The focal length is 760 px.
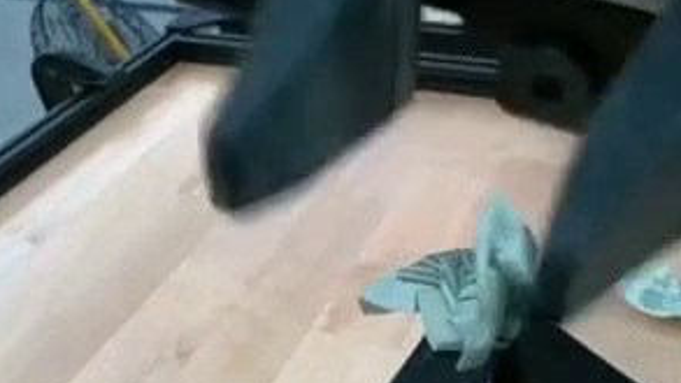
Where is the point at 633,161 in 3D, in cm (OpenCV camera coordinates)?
(3.0, -0.3, 7.4)

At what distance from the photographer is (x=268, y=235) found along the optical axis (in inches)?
17.26

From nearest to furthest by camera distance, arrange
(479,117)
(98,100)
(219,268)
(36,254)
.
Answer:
(219,268), (36,254), (479,117), (98,100)

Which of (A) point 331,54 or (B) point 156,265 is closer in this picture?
(A) point 331,54

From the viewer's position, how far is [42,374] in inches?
14.80

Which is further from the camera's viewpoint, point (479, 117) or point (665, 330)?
point (479, 117)

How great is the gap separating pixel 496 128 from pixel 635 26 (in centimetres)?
36.2

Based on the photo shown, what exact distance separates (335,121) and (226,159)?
25 mm

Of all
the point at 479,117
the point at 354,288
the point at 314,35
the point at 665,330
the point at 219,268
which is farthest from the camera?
the point at 479,117

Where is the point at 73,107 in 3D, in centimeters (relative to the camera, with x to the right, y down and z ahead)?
(-19.3, -6.1, 56.7)

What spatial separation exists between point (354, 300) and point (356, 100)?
0.284 metres

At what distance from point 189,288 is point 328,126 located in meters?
0.326

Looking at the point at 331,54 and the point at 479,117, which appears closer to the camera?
the point at 331,54

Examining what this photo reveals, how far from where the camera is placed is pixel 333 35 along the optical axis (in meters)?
0.094

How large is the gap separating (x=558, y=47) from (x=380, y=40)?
1.86 inches

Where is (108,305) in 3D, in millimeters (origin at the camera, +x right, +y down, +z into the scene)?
(-122, 60, 410)

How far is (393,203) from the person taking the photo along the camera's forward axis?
44.5cm

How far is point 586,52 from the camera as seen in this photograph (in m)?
0.143

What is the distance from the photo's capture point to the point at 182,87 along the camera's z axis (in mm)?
608

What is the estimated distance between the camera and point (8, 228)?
482mm

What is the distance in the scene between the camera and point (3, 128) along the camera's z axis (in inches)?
101.84

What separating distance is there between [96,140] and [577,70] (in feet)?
1.540

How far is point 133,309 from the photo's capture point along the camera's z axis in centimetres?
40.4
